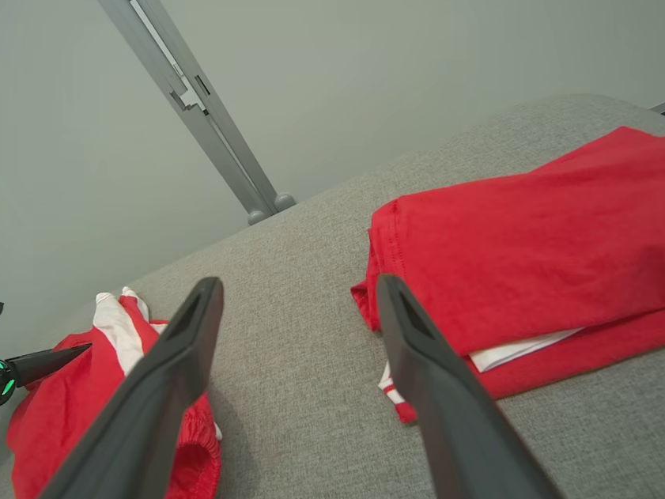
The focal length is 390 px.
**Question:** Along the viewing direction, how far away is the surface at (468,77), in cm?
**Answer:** 66.0 cm.

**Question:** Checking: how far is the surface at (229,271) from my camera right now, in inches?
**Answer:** 15.1 in.

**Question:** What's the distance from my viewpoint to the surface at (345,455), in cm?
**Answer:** 21.0 cm.

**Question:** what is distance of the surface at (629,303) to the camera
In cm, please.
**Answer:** 19.8 cm.

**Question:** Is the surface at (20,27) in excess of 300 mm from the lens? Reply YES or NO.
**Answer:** YES.

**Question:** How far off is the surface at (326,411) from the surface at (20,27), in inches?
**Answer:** 26.3 in.

